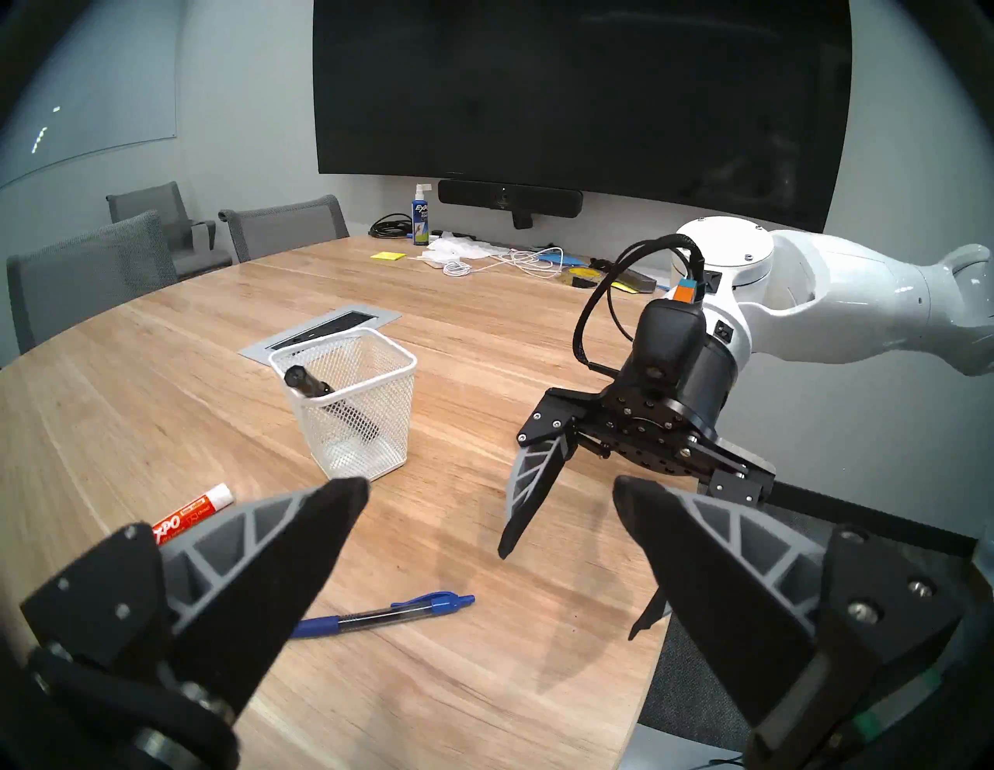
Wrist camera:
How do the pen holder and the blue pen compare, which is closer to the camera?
blue pen

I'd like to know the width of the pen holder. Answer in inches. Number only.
3.6

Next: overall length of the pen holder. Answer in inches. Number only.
5.3

